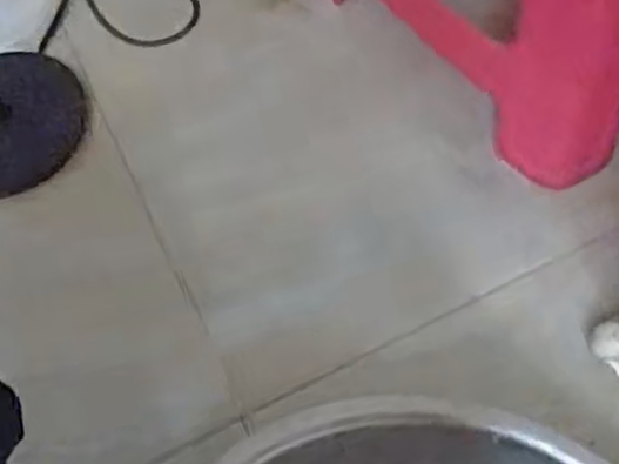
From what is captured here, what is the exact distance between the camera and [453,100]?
0.806 meters

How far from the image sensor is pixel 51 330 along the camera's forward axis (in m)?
0.702

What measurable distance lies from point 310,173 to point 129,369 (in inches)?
9.26

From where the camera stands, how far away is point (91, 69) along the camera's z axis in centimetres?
85.2

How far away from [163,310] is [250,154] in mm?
171

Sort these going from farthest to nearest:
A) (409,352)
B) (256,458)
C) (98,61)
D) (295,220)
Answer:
(98,61), (295,220), (409,352), (256,458)

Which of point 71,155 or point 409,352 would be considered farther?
point 71,155

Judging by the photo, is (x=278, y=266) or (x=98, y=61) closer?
(x=278, y=266)

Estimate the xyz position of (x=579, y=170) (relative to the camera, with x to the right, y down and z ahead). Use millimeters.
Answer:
(226, -51, 734)

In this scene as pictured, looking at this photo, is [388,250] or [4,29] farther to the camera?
[4,29]

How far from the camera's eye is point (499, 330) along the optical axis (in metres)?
0.687

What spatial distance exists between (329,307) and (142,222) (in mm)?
178

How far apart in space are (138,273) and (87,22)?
0.295 m

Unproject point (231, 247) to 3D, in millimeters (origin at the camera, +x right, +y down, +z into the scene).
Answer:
(-66, 13, 745)

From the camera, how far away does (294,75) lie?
0.841m

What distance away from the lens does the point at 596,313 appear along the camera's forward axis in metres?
0.680

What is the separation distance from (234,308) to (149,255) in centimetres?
8.7

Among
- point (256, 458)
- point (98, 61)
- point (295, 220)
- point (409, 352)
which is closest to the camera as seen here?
point (256, 458)

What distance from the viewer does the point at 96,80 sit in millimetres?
847

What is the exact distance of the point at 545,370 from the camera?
67.4 centimetres

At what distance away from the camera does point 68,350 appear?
0.696 meters

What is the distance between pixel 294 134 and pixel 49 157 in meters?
0.227

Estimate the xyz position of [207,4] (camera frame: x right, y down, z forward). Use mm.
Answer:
(-105, -234, 894)
